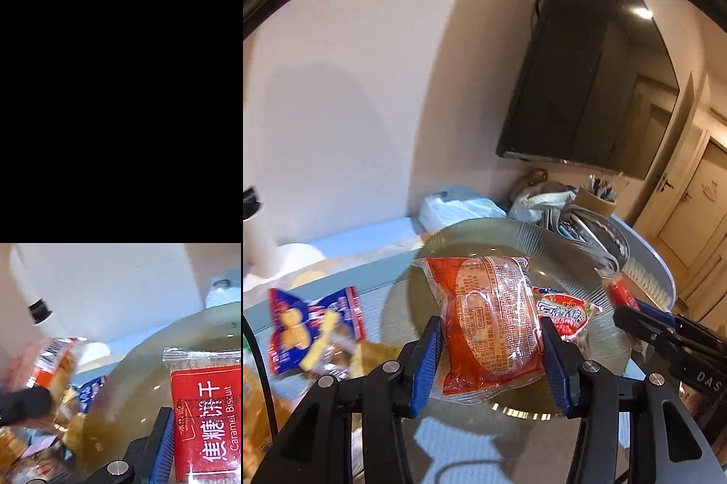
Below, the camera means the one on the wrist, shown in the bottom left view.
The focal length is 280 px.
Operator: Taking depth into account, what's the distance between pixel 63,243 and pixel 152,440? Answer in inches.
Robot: Approximately 17 in.
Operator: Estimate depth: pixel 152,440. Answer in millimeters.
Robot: Approximately 92 mm.
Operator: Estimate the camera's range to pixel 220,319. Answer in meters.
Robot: Approximately 0.30 m.
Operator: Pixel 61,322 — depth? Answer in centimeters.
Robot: Approximately 55 cm.
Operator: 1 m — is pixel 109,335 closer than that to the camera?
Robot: Yes.
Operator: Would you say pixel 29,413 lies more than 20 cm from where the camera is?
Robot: No.
